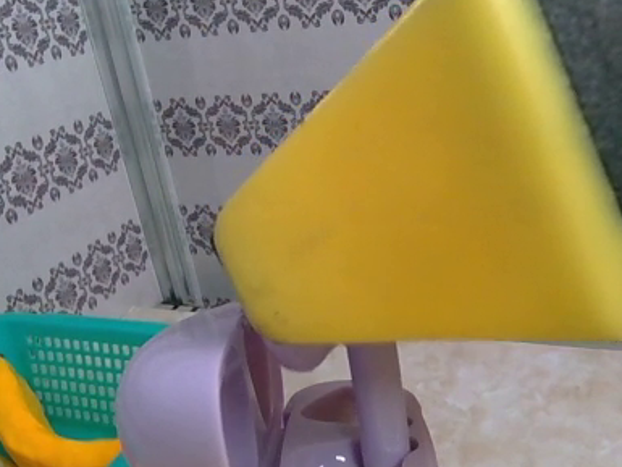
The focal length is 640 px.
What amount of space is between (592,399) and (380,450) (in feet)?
1.71

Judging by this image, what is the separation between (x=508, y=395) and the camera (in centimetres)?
54.8

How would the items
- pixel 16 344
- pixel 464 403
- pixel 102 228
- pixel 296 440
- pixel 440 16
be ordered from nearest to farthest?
pixel 440 16, pixel 296 440, pixel 464 403, pixel 16 344, pixel 102 228

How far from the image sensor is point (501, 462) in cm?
47.5

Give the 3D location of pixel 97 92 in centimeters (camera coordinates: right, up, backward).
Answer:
(-24.0, 15.8, -75.0)

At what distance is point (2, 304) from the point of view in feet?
2.09

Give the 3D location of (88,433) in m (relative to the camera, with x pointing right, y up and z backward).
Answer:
(-0.204, -0.184, -0.583)

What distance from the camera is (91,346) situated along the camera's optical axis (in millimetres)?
563

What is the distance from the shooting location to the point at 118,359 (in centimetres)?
55.4

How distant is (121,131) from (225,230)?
752 millimetres

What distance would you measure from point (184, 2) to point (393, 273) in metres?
0.71

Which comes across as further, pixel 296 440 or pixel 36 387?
pixel 36 387

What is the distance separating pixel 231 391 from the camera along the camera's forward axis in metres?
0.07

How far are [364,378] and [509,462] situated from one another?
456mm

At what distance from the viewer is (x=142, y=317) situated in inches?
31.08

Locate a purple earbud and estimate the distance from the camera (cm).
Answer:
[377, 414], 7.3 cm

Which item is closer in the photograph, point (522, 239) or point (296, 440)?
point (522, 239)

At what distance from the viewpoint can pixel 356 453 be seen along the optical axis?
0.249 feet
